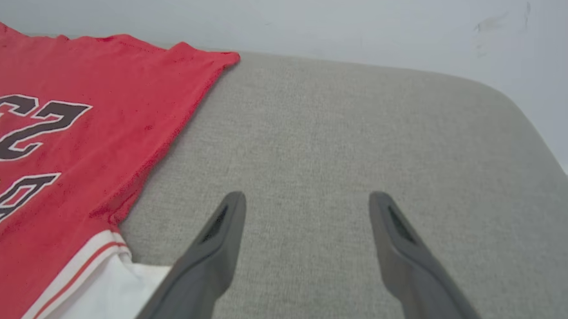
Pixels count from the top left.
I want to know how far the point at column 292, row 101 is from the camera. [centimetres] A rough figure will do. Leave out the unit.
33
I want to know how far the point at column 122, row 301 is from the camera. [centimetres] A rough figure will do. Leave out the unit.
18
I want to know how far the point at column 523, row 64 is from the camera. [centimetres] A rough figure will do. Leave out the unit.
53
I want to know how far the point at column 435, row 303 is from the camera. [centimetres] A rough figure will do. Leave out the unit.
6
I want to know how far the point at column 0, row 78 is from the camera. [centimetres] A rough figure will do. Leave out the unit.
34
